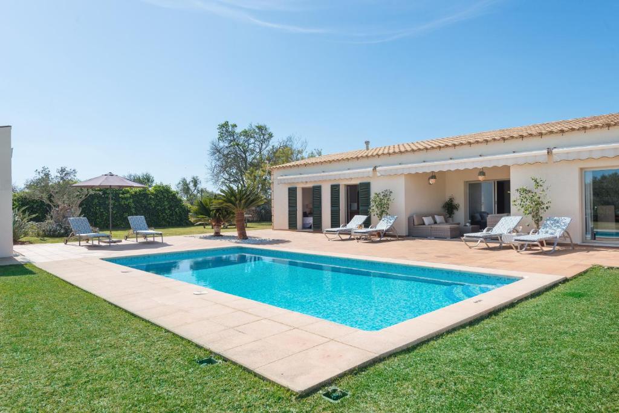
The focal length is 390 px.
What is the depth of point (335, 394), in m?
3.742
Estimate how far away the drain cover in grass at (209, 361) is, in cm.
457.4
